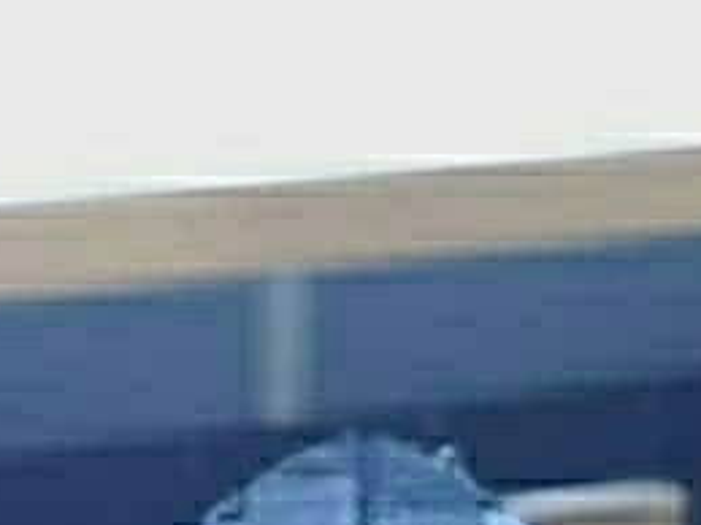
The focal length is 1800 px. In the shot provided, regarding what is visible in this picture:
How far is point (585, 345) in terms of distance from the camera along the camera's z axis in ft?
6.284

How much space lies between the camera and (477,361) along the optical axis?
1893mm

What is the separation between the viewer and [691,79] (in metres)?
1.481

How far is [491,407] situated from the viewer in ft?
6.314

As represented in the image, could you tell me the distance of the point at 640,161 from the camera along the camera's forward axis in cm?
136.6

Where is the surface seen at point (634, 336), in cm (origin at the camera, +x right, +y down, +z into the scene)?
(30.7, 8.0, 192.4)

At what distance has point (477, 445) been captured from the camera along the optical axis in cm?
193.2

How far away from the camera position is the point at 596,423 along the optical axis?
1967 millimetres

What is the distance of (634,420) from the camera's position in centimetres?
197.8

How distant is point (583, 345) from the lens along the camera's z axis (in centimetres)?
191.4
